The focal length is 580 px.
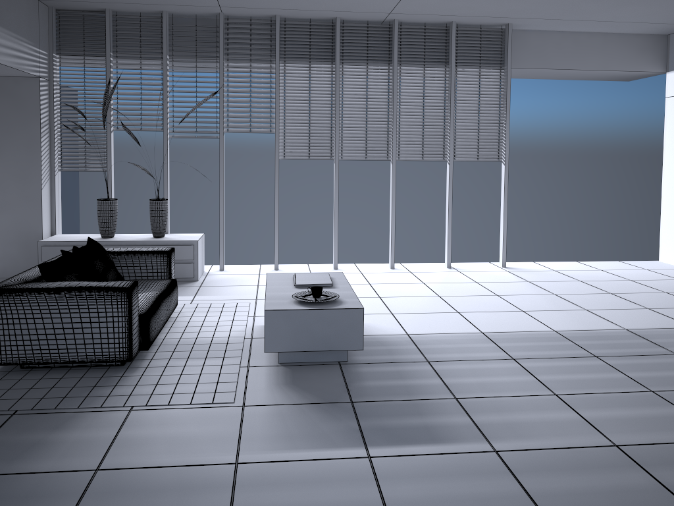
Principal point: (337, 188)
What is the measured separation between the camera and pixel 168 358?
3.93 m

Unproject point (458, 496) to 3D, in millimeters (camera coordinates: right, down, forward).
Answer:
(496, 1256, 2367)

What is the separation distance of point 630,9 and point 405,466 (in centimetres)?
587

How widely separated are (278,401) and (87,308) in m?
1.35

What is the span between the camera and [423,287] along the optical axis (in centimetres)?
618

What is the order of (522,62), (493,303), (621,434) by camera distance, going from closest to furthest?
(621,434)
(493,303)
(522,62)

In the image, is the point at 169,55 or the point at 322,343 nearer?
the point at 322,343

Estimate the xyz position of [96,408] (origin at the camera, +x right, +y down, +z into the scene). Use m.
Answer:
(-1.31, 1.19, 3.16)

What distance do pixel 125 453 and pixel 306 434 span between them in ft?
2.79

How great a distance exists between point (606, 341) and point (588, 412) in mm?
1412

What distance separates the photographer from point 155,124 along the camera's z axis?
22.7 feet

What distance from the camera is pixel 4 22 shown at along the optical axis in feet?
18.2

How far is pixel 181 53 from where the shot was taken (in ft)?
23.3

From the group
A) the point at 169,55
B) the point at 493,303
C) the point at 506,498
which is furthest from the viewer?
the point at 169,55

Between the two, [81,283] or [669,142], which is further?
[669,142]

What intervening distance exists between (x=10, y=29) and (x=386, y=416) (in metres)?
5.13

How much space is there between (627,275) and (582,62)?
9.21ft

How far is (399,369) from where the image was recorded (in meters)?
3.78

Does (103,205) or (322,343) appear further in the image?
(103,205)

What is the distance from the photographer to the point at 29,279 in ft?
12.6

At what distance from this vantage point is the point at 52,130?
668 centimetres

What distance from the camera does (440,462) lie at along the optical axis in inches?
103

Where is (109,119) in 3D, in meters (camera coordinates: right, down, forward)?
(-2.64, -0.80, 6.75)
